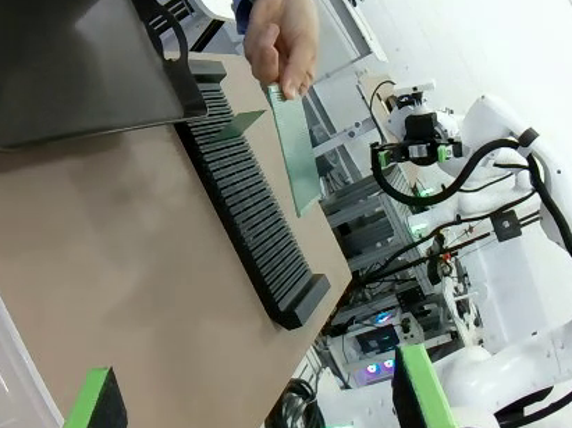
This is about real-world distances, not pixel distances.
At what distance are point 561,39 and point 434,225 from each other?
2.257 metres

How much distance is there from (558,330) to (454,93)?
346.3cm

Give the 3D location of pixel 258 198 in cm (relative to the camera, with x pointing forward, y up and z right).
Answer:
(89.1, 2.8, -4.9)

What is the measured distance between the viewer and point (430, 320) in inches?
107.85

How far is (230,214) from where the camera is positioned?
0.792 meters

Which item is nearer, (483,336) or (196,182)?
(196,182)

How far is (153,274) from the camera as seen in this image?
0.613 meters

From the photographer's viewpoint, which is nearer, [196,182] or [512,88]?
[196,182]

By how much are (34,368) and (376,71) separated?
12.785 ft

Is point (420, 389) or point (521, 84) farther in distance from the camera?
point (521, 84)

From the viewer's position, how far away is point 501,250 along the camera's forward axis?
8.324 ft

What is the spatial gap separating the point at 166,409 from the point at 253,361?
21.0 centimetres

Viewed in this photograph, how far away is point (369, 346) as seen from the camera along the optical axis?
9.678ft

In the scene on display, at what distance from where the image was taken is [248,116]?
90.3 centimetres

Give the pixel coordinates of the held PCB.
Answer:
(294, 149)

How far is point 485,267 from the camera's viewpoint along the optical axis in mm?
2609

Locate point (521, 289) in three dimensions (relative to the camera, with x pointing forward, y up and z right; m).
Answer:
(2.518, -0.401, 1.281)

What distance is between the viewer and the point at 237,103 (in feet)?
3.331
